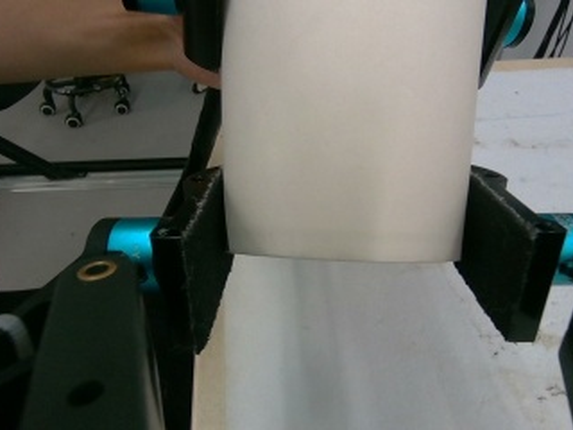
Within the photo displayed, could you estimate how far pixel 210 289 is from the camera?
0.09 meters

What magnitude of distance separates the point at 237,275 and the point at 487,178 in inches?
7.30

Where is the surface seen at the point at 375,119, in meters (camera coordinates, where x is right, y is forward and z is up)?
(0.019, 0.080, 0.020)

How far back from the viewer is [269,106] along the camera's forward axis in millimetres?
85

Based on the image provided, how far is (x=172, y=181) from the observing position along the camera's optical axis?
1478mm

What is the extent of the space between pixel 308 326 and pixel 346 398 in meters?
0.04

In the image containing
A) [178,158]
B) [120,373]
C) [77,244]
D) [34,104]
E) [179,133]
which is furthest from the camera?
[34,104]

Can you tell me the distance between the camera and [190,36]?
10.0 centimetres

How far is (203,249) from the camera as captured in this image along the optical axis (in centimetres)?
8.6

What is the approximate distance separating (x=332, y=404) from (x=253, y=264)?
103 millimetres

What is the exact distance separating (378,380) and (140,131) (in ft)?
5.97

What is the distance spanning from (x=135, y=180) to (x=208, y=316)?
4.986 ft

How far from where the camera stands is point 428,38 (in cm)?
7.8

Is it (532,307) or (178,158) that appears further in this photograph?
(178,158)

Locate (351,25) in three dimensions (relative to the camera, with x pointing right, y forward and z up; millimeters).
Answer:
(13, 77, 38)

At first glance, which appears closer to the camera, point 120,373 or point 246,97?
point 120,373

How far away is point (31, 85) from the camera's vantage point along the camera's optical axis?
40.3cm

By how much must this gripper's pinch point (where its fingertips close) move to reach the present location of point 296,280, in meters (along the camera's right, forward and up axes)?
(-0.009, 0.136, -0.035)

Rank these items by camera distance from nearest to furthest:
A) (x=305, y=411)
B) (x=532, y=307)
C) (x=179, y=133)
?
(x=532, y=307) → (x=305, y=411) → (x=179, y=133)

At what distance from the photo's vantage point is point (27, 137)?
1.81 metres

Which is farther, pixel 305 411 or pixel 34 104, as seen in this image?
pixel 34 104

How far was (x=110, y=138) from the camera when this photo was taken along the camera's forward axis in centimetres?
176.6

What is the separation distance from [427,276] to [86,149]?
5.768ft

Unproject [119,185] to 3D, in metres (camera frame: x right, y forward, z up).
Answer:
(-0.617, 1.476, 0.110)

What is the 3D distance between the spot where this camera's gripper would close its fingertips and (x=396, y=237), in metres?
0.03

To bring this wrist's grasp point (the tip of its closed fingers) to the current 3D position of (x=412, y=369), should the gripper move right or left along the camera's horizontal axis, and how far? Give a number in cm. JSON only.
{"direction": "right", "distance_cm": 5.0}

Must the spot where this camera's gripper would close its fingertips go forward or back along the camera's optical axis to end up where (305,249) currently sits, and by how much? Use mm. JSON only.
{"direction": "back", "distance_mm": 24}
